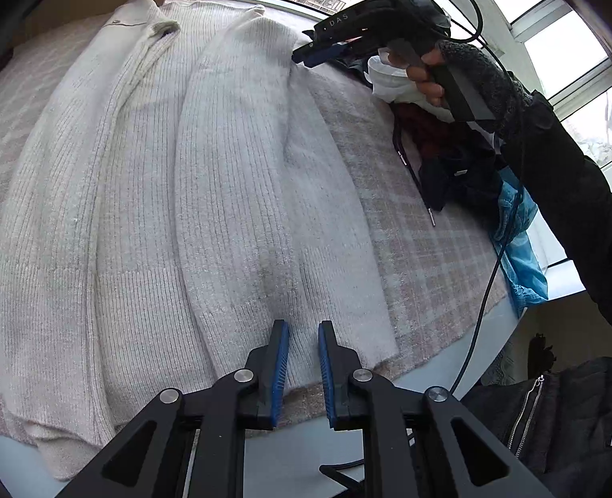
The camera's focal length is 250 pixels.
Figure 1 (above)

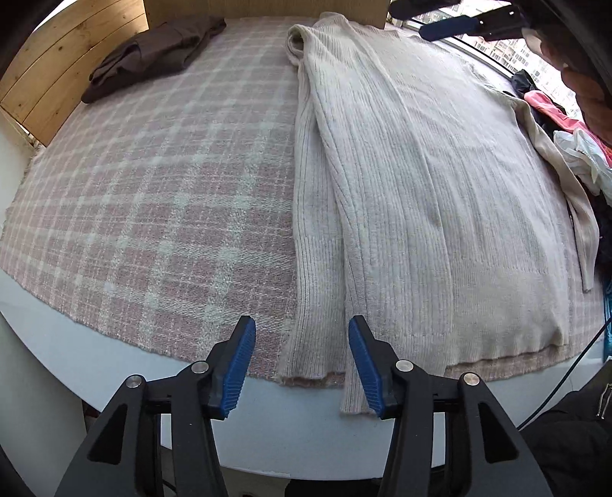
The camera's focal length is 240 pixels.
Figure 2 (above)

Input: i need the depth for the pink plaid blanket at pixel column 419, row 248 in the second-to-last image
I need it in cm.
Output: 22.0 centimetres.
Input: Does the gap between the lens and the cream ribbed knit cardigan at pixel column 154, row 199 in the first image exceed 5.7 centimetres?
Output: Yep.
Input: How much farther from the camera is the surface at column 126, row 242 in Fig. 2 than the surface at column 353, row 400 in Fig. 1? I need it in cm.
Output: 6.6 centimetres.
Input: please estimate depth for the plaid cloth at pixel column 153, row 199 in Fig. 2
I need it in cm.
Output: 14.2 centimetres.
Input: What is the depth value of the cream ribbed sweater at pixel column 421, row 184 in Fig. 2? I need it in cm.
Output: 14.2 centimetres.
